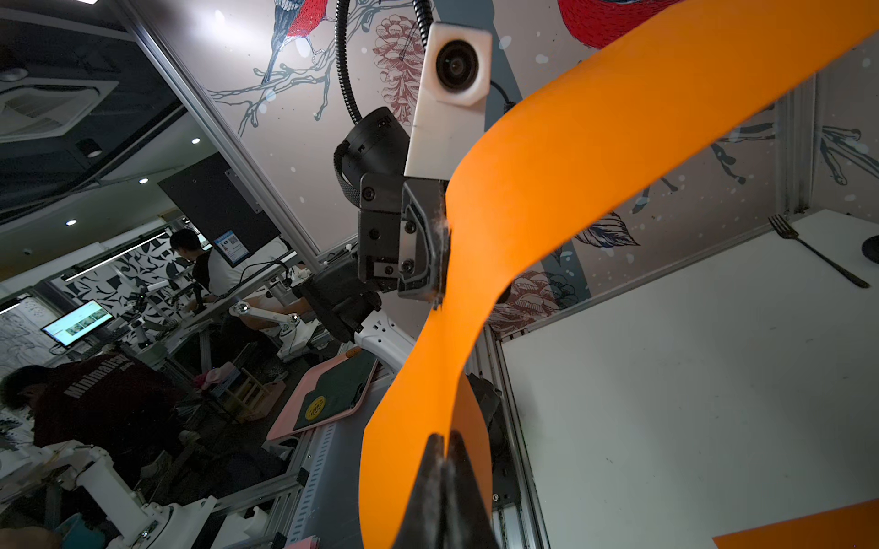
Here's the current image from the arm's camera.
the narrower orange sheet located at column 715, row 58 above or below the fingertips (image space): above
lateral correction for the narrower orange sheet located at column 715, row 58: right
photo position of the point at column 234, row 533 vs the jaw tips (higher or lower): lower
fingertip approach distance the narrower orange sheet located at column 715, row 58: 0.01 meters
